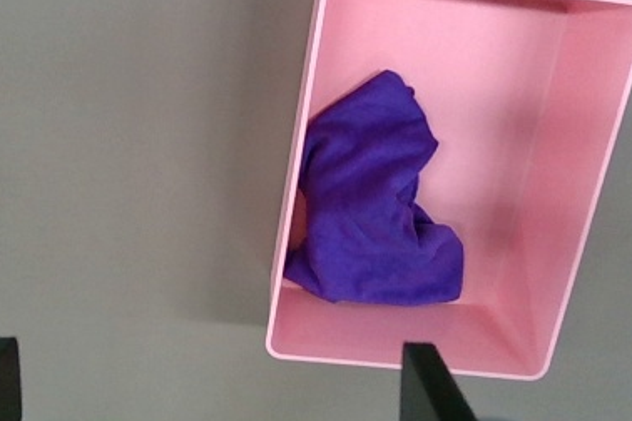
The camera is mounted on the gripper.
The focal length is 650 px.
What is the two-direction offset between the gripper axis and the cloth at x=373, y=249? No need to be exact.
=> 11 cm to the right / 10 cm down
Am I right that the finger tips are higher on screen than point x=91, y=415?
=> yes
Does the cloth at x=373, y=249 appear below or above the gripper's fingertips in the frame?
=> above
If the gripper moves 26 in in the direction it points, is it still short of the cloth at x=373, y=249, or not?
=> no
